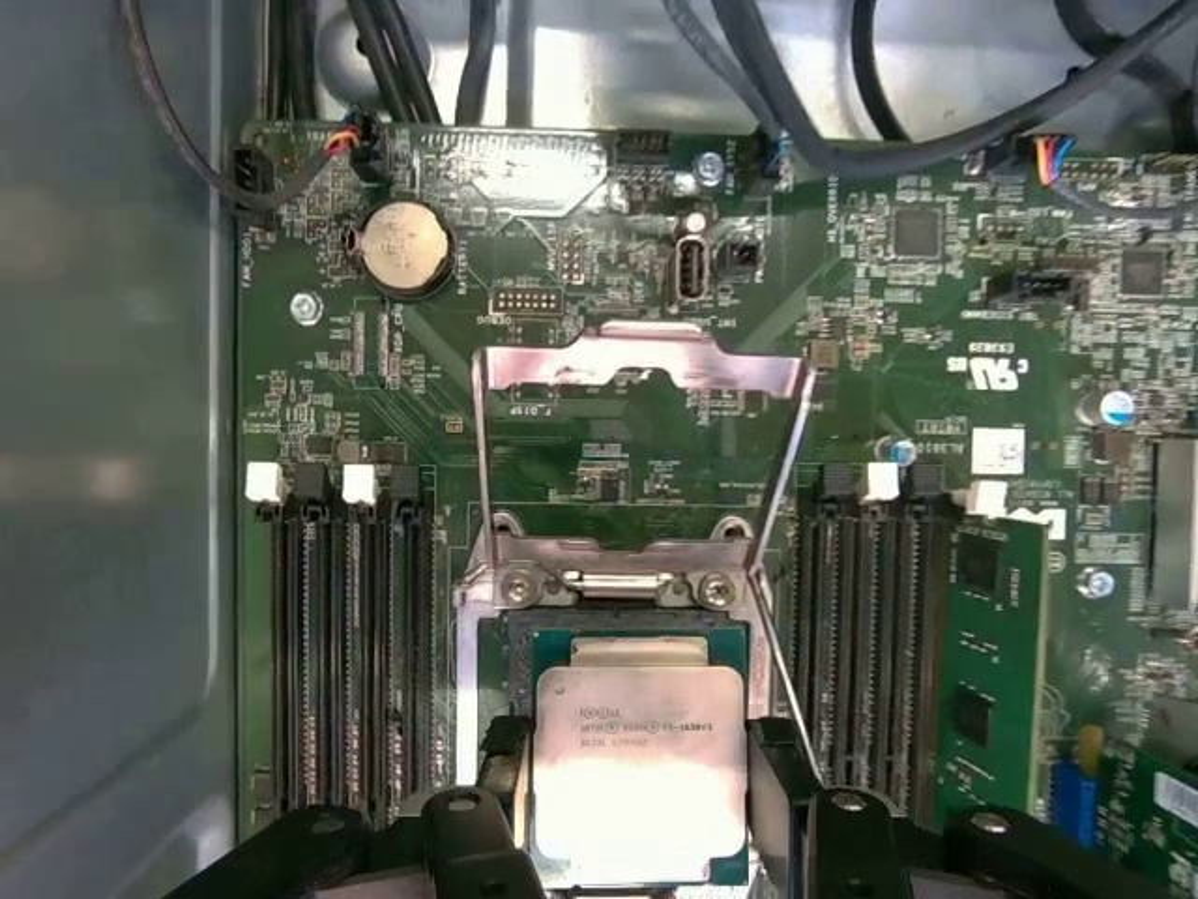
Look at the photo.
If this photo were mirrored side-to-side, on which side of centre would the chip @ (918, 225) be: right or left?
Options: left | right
left
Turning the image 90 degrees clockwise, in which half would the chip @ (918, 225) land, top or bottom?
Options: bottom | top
bottom
